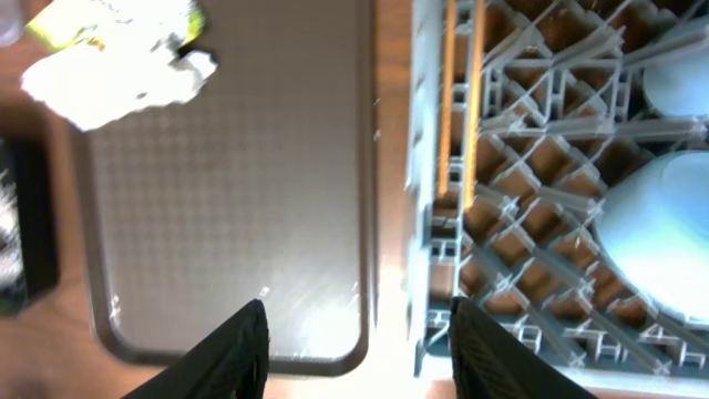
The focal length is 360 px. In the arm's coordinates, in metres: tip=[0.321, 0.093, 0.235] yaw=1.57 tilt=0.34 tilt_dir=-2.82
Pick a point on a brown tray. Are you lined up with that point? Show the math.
Brown tray: pixel (225, 178)
Where the gripper would land: (381, 208)
Error right in the image ≈ -0.153 m
Error up in the image ≈ 0.026 m
Image right, in the arm's axes = (cos(yaw), sin(yaw)) = (cos(1.57), sin(1.57)) = (0.001, 1.000)
Image up, in the arm's axes = (-sin(yaw), cos(yaw)) = (-1.000, 0.001)
Move = error right * image right + error up * image up = -0.153 * (0.001, 1.000) + 0.026 * (-1.000, 0.001) = (-0.026, -0.153) m
Goal = tip + move = (0.321, 0.093) + (-0.026, -0.153) = (0.295, -0.060) m
Length of the move = sqrt((-0.026)^2 + (-0.153)^2) = 0.155 m
Lined up (within 0.02 m)? 0.155 >= 0.02, so no
